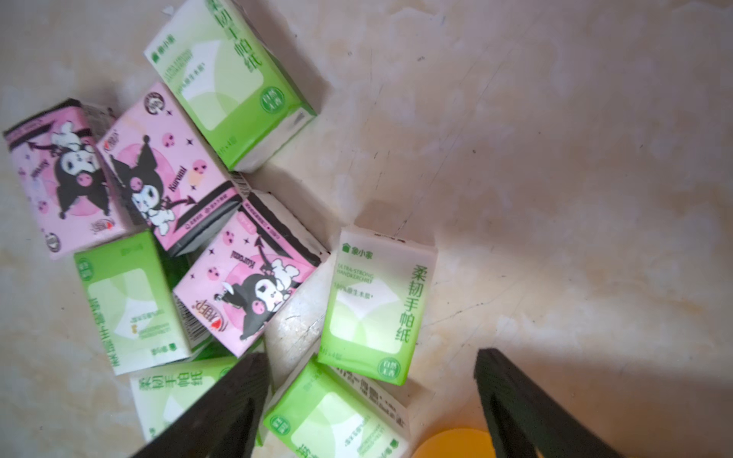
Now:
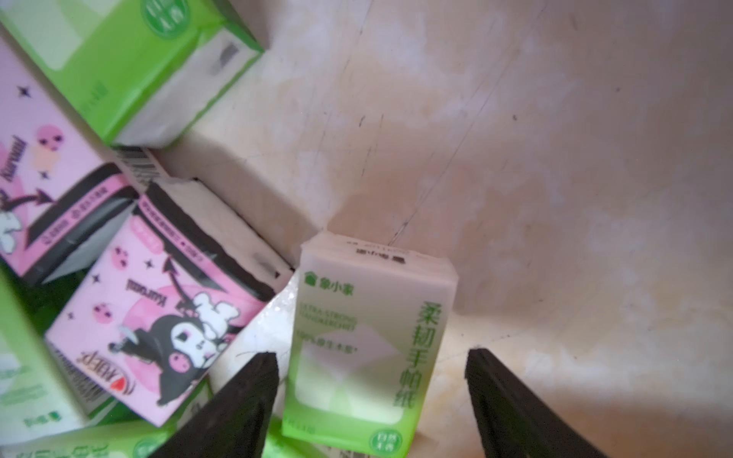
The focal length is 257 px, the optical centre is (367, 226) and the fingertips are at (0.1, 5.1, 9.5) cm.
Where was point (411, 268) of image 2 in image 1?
[409, 245]
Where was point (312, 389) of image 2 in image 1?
[341, 325]
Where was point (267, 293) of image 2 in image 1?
[316, 260]
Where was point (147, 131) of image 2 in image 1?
[248, 163]
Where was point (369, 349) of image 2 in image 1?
[380, 296]
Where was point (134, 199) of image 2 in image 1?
[240, 202]
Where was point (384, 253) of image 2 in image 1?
[392, 237]
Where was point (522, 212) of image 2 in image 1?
[485, 212]
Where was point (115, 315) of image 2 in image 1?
[221, 275]
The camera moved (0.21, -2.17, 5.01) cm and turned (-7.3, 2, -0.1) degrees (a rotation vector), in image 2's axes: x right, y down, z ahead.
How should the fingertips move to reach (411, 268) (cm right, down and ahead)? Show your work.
In image 1: (409, 245)
Lens distortion: small
Without the rotation = (409, 245) rotated by (7.3, -2, 0.1) degrees = (400, 212)
Shift in y = 212 - 268 = -56 px
Pixels from centre = 212 - 226 = -14 px
Depth = (focal length · move down - pixels from centre · move ahead) / shift = (257 · (-2.17) - (-14) · 5.01) / (-56) = (-557.69 - (-70.14)) / (-56) = -487.55 / (-56) = 8.7 cm
Right of the camera = (x - centre x) · depth / focal length = (411 - 367) · 8.7 / 257 = 1.5 cm
Down from the camera = (y - centre y) · depth / focal length = (268 - 226) · 8.7 / 257 = 1.4 cm
Offset = (right, down, depth) - fingertips = (1.5, 1.4, 8.7) - (0.1, 5.1, 9.5) = (1.4, -3.7, -0.8) cm
Between the fingers? no
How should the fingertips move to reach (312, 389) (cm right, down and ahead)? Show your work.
In image 1: (341, 325)
Lens distortion: small
Without the rotation = (341, 325) rotated by (7.3, -2, 0.1) degrees = (333, 289)
Shift in y = 289 - 389 = -100 px
Pixels from centre = 289 - 226 = 63 px
Depth = (focal length · move down - pixels from centre · move ahead) / shift = (257 · (-2.17) - 63 · 5.01) / (-100) = (-557.69 - 315.63) / (-100) = -873.32 / (-100) = 8.7 cm
Right of the camera ≈ -1.9 cm
Down from the camera ≈ 5.2 cm
Offset = (right, down, depth) - fingertips = (-1.9, 5.2, 8.7) - (0.1, 5.1, 9.5) = (-2.0, 0.1, -0.8) cm
Between the fingers? yes
